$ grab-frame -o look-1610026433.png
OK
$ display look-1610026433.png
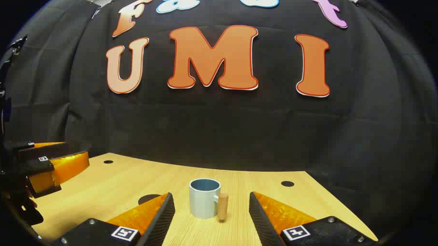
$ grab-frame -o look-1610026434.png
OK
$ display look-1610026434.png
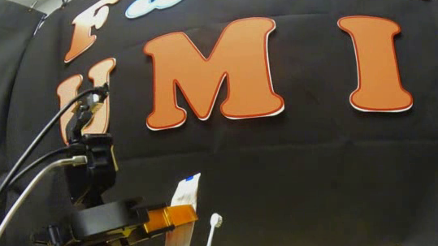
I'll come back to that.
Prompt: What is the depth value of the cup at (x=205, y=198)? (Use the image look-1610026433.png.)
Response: The cup at (x=205, y=198) sits about 310 mm away.

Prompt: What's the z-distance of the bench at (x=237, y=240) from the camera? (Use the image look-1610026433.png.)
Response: Roughly 233 mm from the viewpoint.

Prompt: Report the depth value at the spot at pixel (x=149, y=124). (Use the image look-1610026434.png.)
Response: Approximately 712 mm.

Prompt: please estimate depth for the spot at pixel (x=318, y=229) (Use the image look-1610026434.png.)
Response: Roughly 550 mm from the viewpoint.

